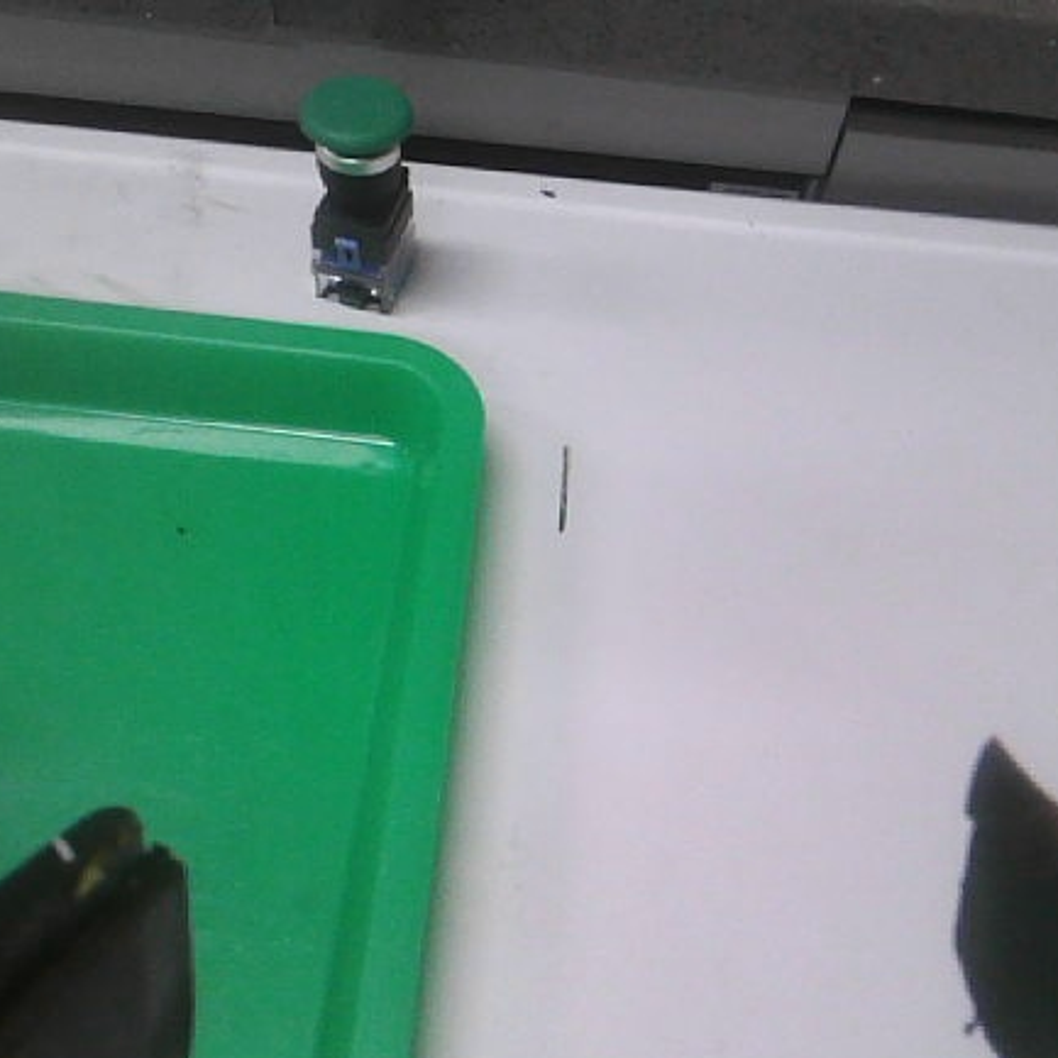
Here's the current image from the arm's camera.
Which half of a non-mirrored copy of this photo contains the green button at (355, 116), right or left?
Left.
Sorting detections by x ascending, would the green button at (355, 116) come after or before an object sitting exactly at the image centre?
Before.
